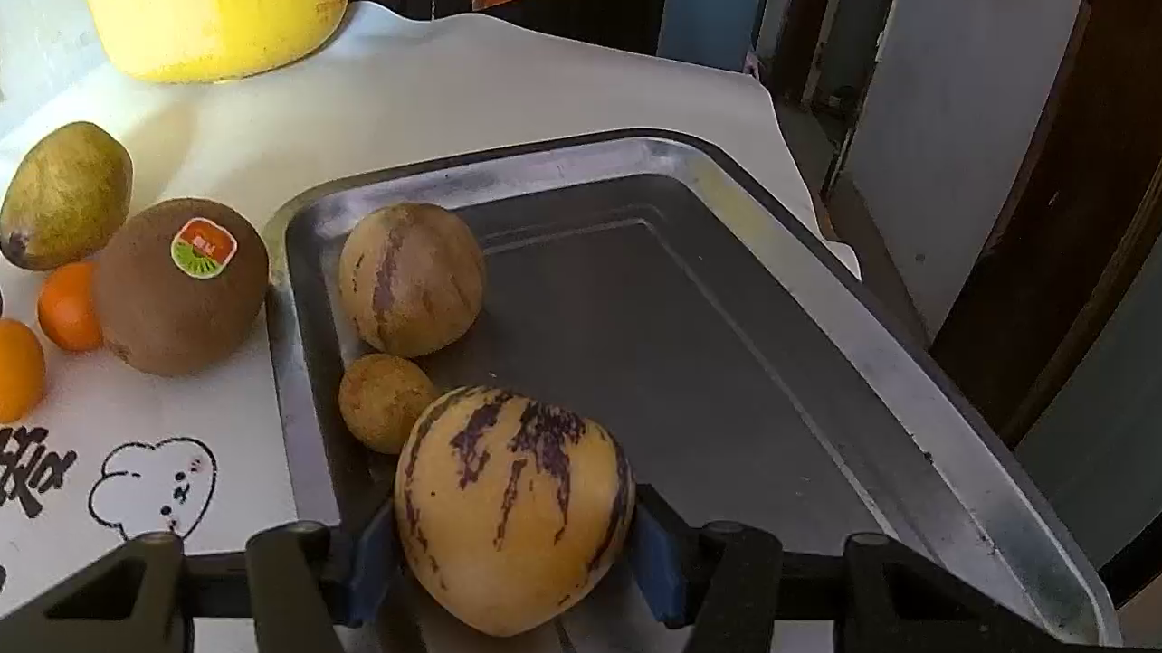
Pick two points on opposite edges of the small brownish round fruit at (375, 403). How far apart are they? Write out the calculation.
Physical size ≈ 2.5 cm
Edges: (353, 436), (407, 360)
Size in the image = sqrt((407 - 353)^2 + (436 - 360)^2) = 93 px
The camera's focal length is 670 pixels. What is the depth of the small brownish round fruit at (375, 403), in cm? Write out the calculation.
Depth = focal length * physical size / size in the image = 670 * 2.5 / 93 = 18.0 cm
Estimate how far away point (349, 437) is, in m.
0.18
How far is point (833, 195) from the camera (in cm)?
153.5
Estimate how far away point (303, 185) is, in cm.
29.1
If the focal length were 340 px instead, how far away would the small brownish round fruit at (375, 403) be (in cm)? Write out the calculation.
Depth = focal length * physical size / size in the image = 340 * 2.5 / 93 = 9.1 cm
